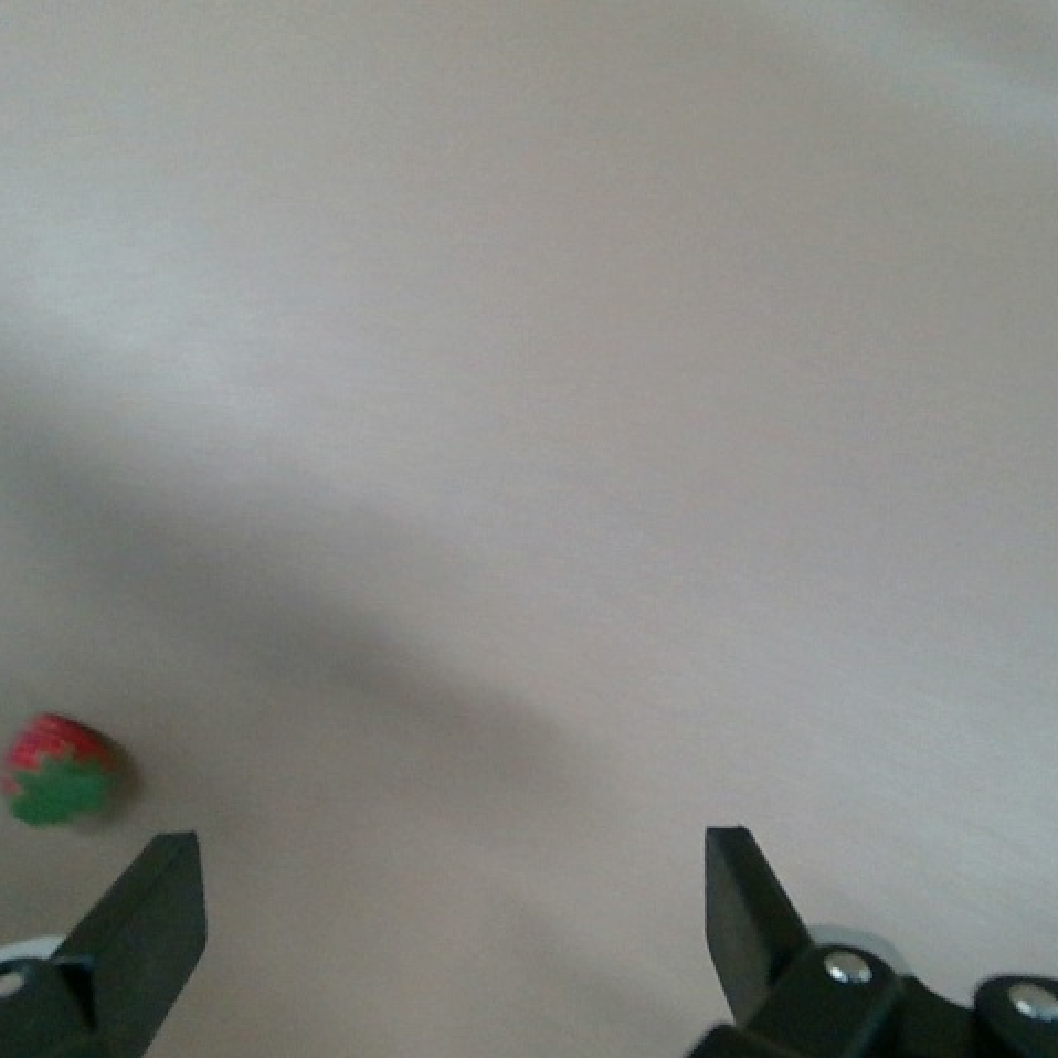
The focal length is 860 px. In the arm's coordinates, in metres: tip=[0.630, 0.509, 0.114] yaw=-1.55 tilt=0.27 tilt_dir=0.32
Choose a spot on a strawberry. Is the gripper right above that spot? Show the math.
Strawberry: pixel (56, 776)
Where the gripper would land: (504, 768)
Offset right in the image: about -0.139 m
Offset up in the image: about 0.000 m
Image right, in the arm's axes = (cos(yaw), sin(yaw)) = (cos(-1.55), sin(-1.55)) = (0.021, -1.000)
Image up, in the arm's axes = (-sin(yaw), cos(yaw)) = (1.000, 0.021)
Move = offset right * image right + offset up * image up = -0.139 * (0.021, -1.000) + 0.000 * (1.000, 0.021) = (-0.003, 0.139) m
Target = tip + move = (0.630, 0.509) + (-0.003, 0.139) = (0.627, 0.648) m
Distance to move = sqrt((-0.003)^2 + 0.139^2) = 0.139 m
Lined up (within 0.02 m)? 0.139 >= 0.02, so no
